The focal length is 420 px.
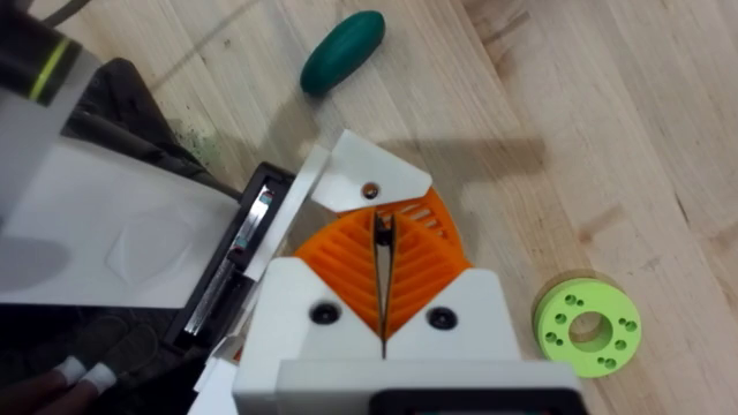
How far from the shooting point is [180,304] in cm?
18.0

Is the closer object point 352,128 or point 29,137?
point 29,137

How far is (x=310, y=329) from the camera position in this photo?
112 mm

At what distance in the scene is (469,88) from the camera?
1.182 ft

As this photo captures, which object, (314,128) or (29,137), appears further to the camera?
(314,128)

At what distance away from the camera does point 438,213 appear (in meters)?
0.210

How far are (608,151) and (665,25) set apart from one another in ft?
0.363

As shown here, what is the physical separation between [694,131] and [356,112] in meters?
0.285

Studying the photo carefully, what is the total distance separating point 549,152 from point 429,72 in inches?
4.89

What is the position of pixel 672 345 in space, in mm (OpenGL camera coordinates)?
(266, -128, -375)

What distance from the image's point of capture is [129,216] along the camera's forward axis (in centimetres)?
14.3

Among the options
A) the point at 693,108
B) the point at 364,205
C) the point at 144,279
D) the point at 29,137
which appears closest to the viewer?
the point at 29,137

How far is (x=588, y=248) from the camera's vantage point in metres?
0.369

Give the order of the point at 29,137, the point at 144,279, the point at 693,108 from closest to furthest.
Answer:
the point at 29,137, the point at 144,279, the point at 693,108

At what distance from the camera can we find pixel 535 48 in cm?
35.4

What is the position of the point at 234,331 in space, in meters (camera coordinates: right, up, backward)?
(-0.075, -0.070, -0.227)

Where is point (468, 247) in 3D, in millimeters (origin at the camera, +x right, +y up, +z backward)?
(84, -41, -375)

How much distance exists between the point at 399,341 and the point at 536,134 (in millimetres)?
302

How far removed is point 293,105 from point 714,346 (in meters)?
0.428

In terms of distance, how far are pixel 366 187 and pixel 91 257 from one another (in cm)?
11.5

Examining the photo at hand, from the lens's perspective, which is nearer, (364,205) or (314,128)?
(364,205)

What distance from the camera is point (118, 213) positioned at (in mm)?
139

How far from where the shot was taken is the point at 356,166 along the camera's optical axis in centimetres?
20.4
